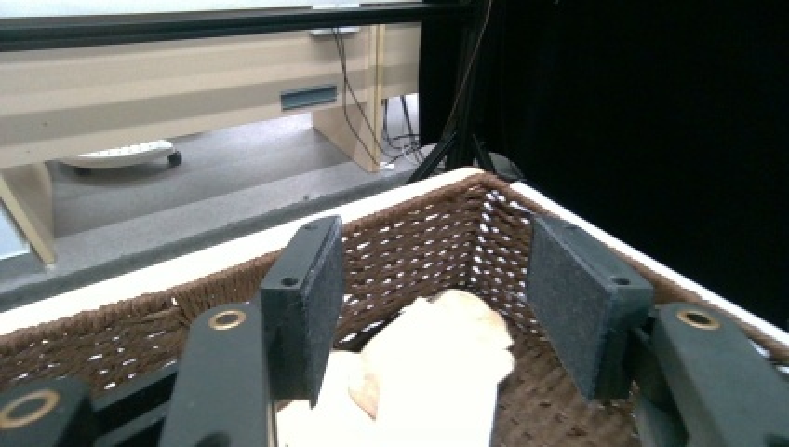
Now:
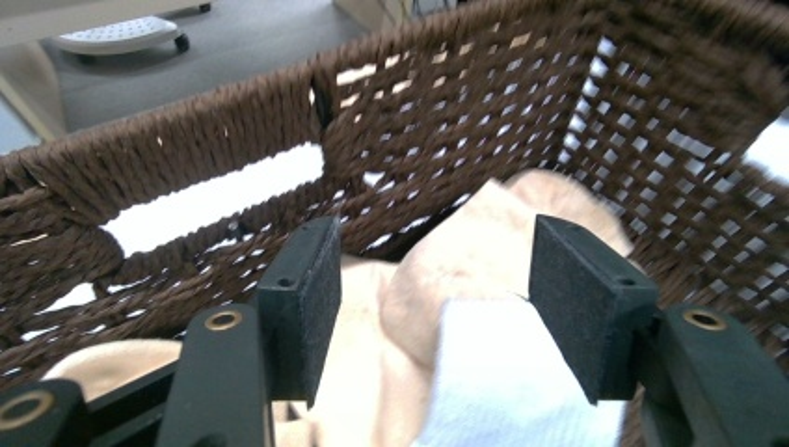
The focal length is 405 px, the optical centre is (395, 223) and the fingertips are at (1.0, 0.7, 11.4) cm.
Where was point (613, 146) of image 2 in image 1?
[498, 275]
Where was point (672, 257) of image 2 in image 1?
[539, 348]
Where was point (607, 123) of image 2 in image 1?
[492, 260]
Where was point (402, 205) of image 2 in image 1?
[363, 314]
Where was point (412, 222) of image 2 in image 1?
[370, 324]
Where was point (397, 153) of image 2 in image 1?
[360, 282]
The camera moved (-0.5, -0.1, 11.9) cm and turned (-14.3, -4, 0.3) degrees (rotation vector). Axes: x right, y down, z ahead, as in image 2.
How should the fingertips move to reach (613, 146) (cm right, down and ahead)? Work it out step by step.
Match in image 1: (498, 275)
Lens distortion: small
Corrected for the turn = (498, 275) rotated by (14.3, 4, -0.3) degrees = (529, 173)
Parallax in x = 529 − 613 = -84 px
Pixels from centre = 529 − 395 = 134 px
Depth = (focal length × move right − pixels from centre × move ahead) ÷ parallax = (405 × (-0.5) − 134 × 11.9) ÷ (-84) = (-202.5 − 1594.6) ÷ (-84) = -1797.1 ÷ (-84) = 21.4 cm
Right of the camera = (x − centre x) × depth ÷ focal length = (613 − 395) × 21.4 ÷ 405 = 11.5 cm
Down from the camera = (y − centre y) × depth ÷ focal length = (146 − 223) × 21.4 ÷ 405 = -4.1 cm
From the fingertips = (right, down, depth) − fingertips = (11.5, -4.1, 21.4) − (1.0, 0.7, 11.4) = (10.5, -4.8, 10.0) cm
Between the fingers? no
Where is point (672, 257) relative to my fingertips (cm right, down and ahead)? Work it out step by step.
Match in image 1: (539, 348)
Lens distortion: small
Corrected for the turn = (539, 348) rotated by (14.3, 4, -0.3) degrees = (565, 244)
Parallax in x = 565 − 672 = -107 px
Pixels from centre = 565 − 395 = 170 px
Depth = (focal length × move right − pixels from centre × move ahead) ÷ parallax = (405 × (-0.5) − 170 × 11.9) ÷ (-107) = (-202.5 − 2023) ÷ (-107) = -2225.5 ÷ (-107) = 20.8 cm
Right of the camera ≈ 14.4 cm
Down from the camera ≈ 1.8 cm
From the fingertips = (right, down, depth) − fingertips = (14.4, 1.8, 20.8) − (1.0, 0.7, 11.4) = (13.4, 1.1, 9.4) cm
Between the fingers? no
